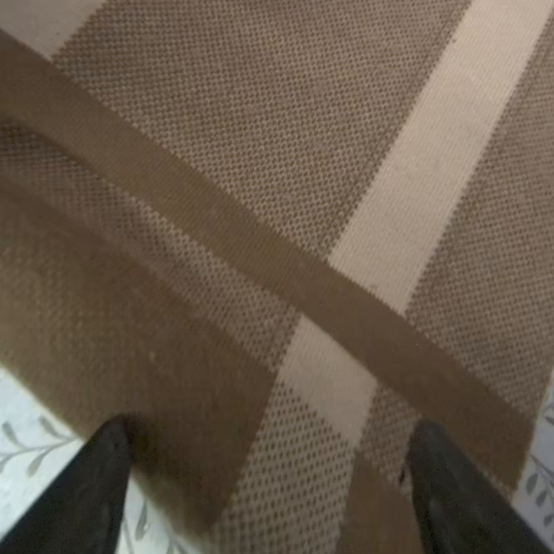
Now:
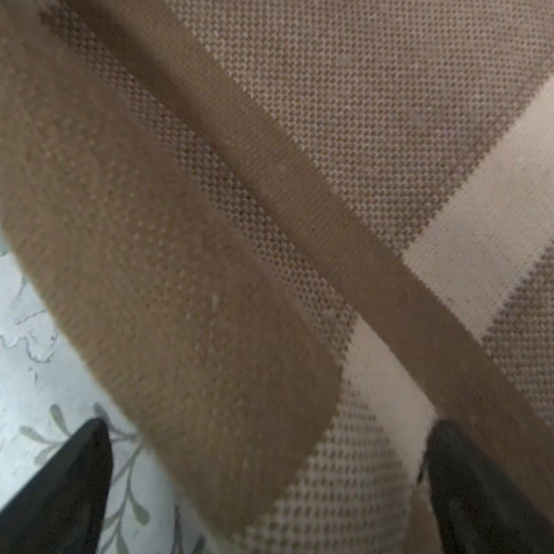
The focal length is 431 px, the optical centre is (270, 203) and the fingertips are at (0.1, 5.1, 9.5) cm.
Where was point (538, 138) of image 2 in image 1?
[424, 136]
